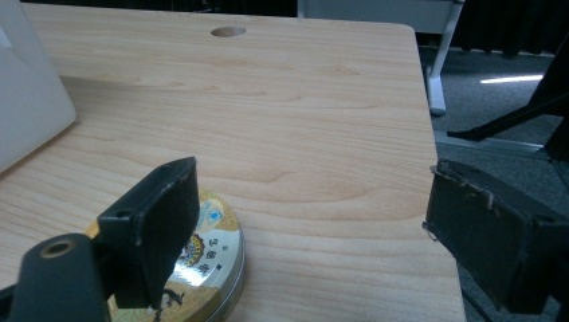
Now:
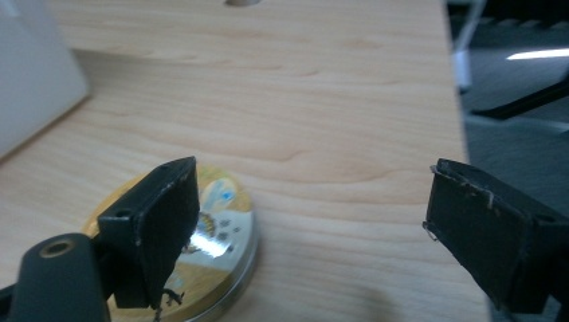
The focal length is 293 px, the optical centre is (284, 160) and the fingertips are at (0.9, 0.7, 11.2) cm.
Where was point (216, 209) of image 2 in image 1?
[205, 229]
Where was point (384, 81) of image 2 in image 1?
[363, 105]
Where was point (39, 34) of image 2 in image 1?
[31, 62]
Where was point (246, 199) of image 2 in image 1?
[233, 218]
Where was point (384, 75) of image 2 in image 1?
[363, 100]
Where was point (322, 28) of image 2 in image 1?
[304, 57]
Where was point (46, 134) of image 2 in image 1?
[31, 160]
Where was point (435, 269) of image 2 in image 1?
[415, 281]
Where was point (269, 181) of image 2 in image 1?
[255, 202]
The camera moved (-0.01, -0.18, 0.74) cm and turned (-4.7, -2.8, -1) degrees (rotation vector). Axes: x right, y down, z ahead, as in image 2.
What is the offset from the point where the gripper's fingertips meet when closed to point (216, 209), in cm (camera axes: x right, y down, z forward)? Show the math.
In image 1: (205, 229)
Lens distortion: small
Without the rotation = (205, 229) rotated by (4.7, 2.8, 1) degrees = (220, 202)
Shift in y = 202 - 209 = -7 px, too small to triangulate
Depth by eye ≈ 12.1 cm
Right of the camera = (x - centre x) * depth / focal length = (216 - 284) * 12.1 / 293 = -2.8 cm
Down from the camera = (y - centre y) * depth / focal length = (209 - 160) * 12.1 / 293 = 2.0 cm
From the fingertips = (right, down, depth) - fingertips = (-2.8, 2.0, 12.1) - (0.9, 0.7, 11.2) = (-3.7, 1.3, 0.9) cm
Between the fingers? maybe
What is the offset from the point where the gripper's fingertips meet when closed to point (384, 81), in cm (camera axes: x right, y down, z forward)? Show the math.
In image 1: (363, 105)
Lens distortion: small
Without the rotation = (363, 105) rotated by (4.7, 2.8, 1) degrees = (381, 80)
Shift in x = 381 - 384 = -3 px, too small to triangulate
Depth by eye ≈ 23.2 cm
Right of the camera = (x - centre x) * depth / focal length = (384 - 284) * 23.2 / 293 = 7.9 cm
Down from the camera = (y - centre y) * depth / focal length = (81 - 160) * 23.2 / 293 = -6.3 cm
From the fingertips = (right, down, depth) - fingertips = (7.9, -6.3, 23.2) - (0.9, 0.7, 11.2) = (7.0, -7.0, 12.0) cm
Between the fingers? no
